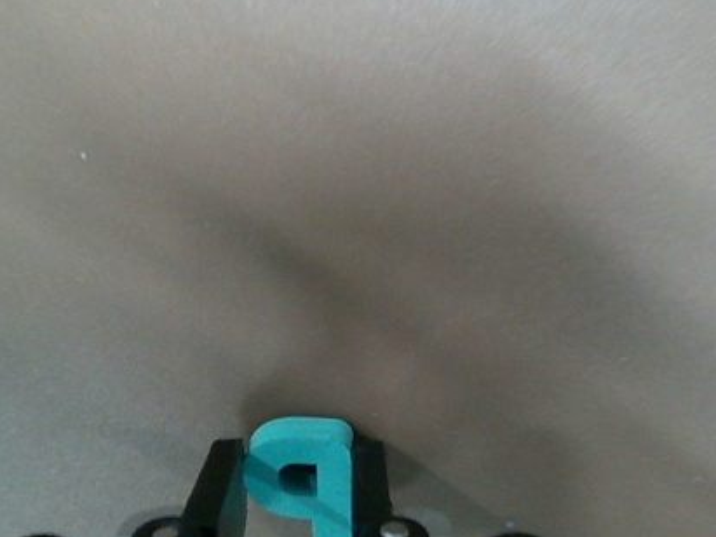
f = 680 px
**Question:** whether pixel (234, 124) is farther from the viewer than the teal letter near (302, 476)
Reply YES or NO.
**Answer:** NO

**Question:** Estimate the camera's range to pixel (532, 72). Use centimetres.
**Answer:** 12.9 cm

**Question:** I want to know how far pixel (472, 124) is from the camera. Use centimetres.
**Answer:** 13.4 cm

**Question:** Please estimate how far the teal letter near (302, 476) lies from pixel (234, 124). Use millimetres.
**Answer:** 82 mm

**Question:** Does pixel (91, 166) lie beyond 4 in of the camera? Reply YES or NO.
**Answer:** YES

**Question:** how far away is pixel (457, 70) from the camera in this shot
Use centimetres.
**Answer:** 13.0 cm

